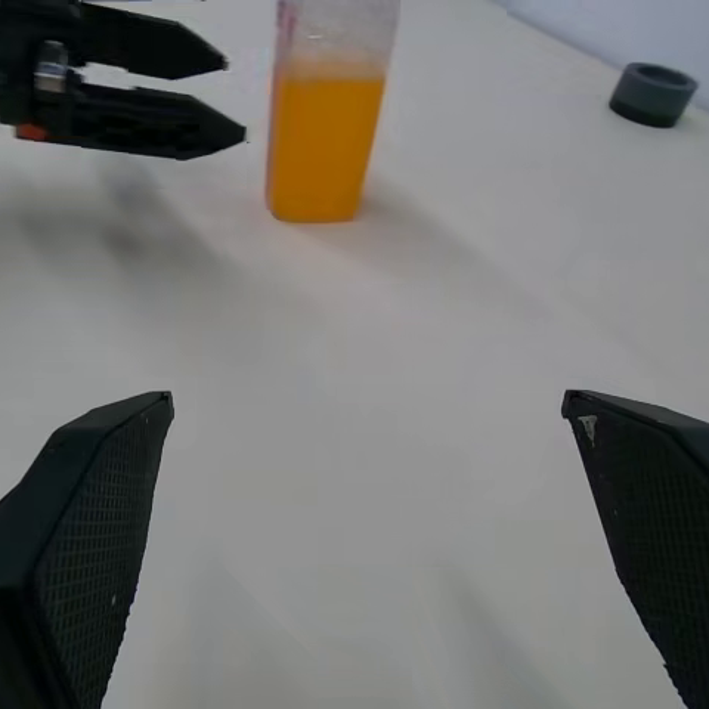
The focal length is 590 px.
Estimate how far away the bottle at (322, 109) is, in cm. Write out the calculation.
Real size ≈ 5.6 cm
Edge pixels: (271, 105), (378, 114)
Size in pixels = sqrt((378 - 271)^2 + (114 - 105)^2) = 107 px
Distance = focal length * real size / size in pixels = 590 * 5.6 / 107 = 30.9 cm
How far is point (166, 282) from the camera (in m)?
0.289
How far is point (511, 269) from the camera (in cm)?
33.7
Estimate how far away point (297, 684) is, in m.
0.158
